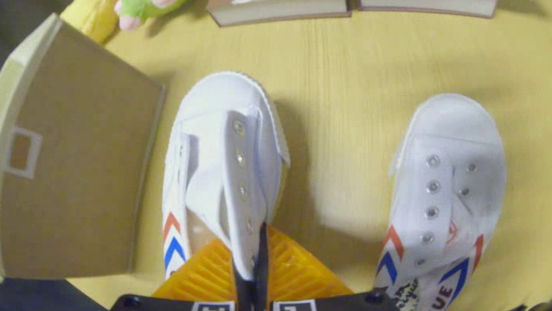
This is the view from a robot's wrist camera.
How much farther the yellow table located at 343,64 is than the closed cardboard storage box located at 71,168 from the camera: 49 mm.
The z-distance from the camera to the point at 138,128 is 266 mm.
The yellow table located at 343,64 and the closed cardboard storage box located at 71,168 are 278 mm apart.
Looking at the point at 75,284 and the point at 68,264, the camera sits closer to the point at 68,264.
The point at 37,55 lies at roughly 133 mm from the camera.
